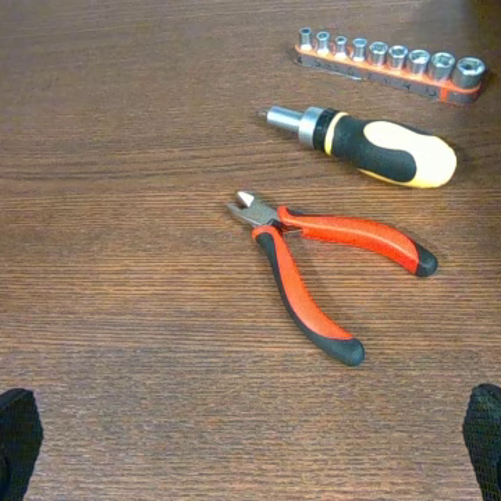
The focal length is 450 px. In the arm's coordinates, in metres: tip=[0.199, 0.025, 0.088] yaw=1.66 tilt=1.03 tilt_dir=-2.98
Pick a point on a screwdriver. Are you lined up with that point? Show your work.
Screwdriver: at (401, 155)
Spot straight below the gripper: (282, 472)
Error right in the picture ≈ 0.065 m
Error up in the picture ≈ 0.140 m
Picture right, in the arm's axes = (cos(yaw), sin(yaw)) = (cos(1.66), sin(1.66)) = (-0.089, 0.996)
Picture up, in the arm's axes = (-sin(yaw), cos(yaw)) = (-0.996, -0.089)
Move = error right × picture right + error up × picture up = 0.065 × (-0.089, 0.996) + 0.140 × (-0.996, -0.089) = (-0.145, 0.052) m
Target = tip + move = (0.199, 0.025) + (-0.145, 0.052) = (0.054, 0.077) m
Distance to move = √((-0.145)² + 0.052²) = 0.154 m
Lined up (within 0.02 m)? 0.154 ≥ 0.02, so no
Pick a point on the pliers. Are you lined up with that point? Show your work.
Pliers: at (363, 234)
Spot straight below the gripper: (282, 472)
Error right in the picture ≈ 0.043 m
Error up in the picture ≈ 0.104 m
Picture right, in the arm's axes = (cos(yaw), sin(yaw)) = (cos(1.66), sin(1.66)) = (-0.089, 0.996)
Picture up, in the arm's axes = (-sin(yaw), cos(yaw)) = (-0.996, -0.089)
Move = error right × picture right + error up × picture up = 0.043 × (-0.089, 0.996) + 0.104 × (-0.996, -0.089) = (-0.107, 0.034) m
Target = tip + move = (0.199, 0.025) + (-0.107, 0.034) = (0.092, 0.059) m
Distance to move = √((-0.107)² + 0.034²) = 0.112 m
Lined up (within 0.02 m)? 0.112 ≥ 0.02, so no
